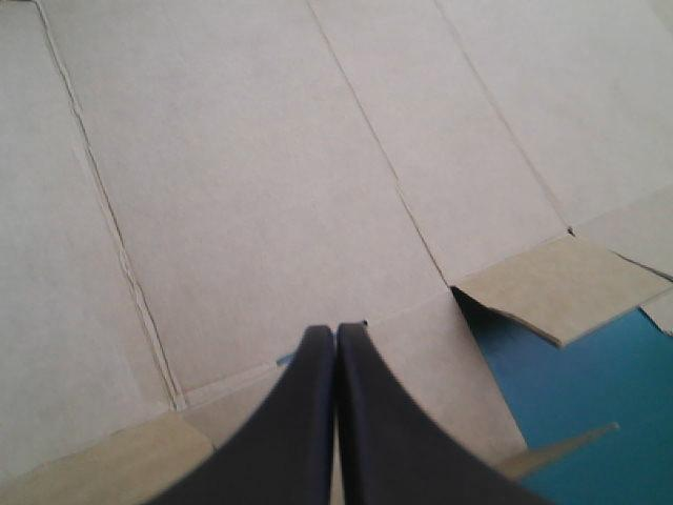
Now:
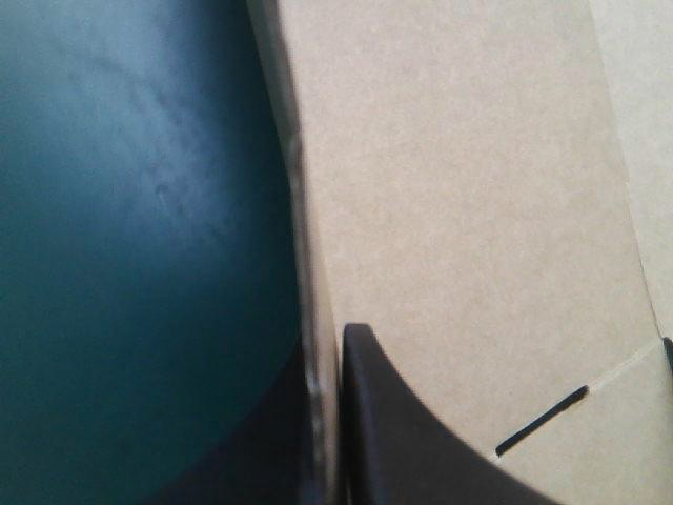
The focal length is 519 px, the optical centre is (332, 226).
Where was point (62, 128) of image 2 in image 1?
out of view
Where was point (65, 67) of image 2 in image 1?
out of view
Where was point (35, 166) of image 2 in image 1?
out of view
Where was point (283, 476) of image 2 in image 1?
on the gripper
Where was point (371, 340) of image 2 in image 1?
on the gripper
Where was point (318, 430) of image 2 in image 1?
on the gripper
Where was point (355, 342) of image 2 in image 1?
on the gripper
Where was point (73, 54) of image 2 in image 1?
out of view
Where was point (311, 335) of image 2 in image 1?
on the gripper
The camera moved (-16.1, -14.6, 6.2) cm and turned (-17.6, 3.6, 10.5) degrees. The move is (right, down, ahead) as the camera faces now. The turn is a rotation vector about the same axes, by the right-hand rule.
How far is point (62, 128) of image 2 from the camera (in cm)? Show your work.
Same point in image 1: out of view, so can't triangulate
Depth by eye: about 20.1 cm
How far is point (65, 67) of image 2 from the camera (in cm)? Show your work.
Same point in image 1: out of view, so can't triangulate
Depth by eye: about 20.2 cm
